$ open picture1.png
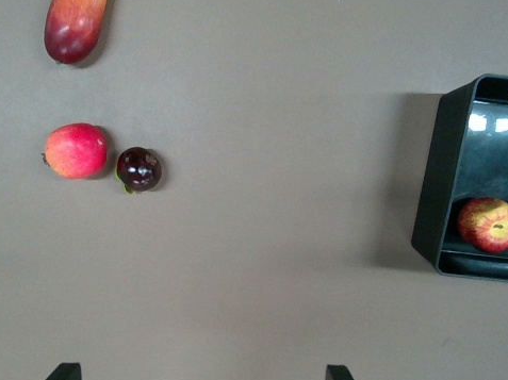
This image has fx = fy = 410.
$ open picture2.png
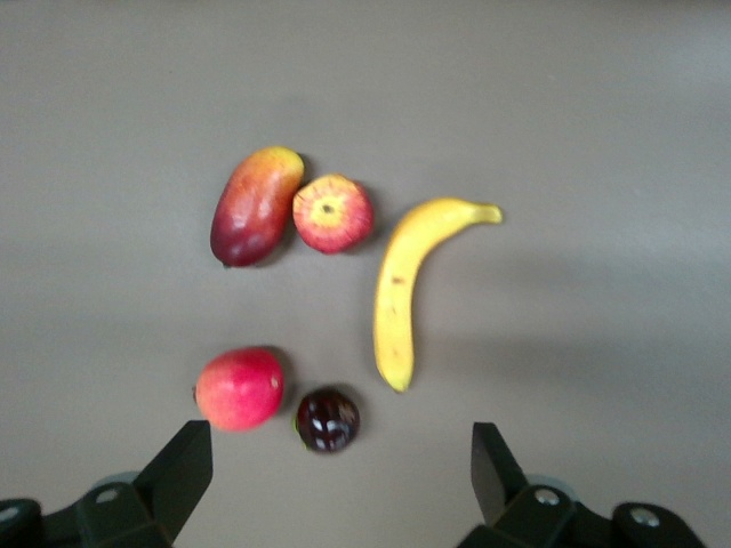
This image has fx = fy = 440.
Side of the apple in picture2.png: left.
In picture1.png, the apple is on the right.
